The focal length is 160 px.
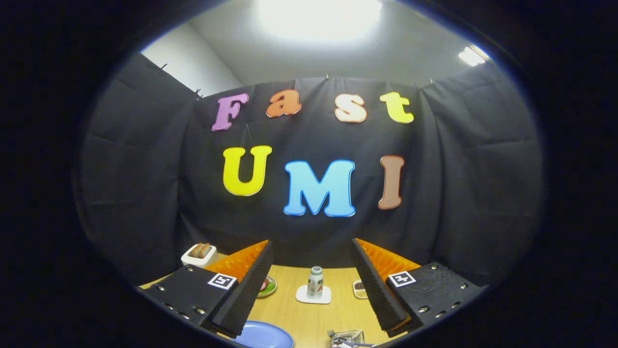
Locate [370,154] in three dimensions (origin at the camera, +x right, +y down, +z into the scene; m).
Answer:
(0.256, -0.131, 0.670)

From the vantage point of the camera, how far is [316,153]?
0.686 metres

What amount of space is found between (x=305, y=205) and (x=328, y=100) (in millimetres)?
592

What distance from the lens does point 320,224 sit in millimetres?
668

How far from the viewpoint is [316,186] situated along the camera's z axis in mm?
673

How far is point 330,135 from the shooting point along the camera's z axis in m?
0.686

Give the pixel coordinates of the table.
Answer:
(314,314)

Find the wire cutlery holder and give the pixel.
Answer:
[346, 338]

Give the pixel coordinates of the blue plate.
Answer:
(265, 336)

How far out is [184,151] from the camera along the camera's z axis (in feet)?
2.415

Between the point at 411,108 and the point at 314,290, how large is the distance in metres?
1.065

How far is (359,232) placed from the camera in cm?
66.0

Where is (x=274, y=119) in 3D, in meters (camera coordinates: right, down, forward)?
(-0.189, -0.345, 0.709)

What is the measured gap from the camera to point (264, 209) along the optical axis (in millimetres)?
687

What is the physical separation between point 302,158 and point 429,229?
0.780 metres

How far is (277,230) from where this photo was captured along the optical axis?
2.226 ft

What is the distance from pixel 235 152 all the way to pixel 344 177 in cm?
54.6
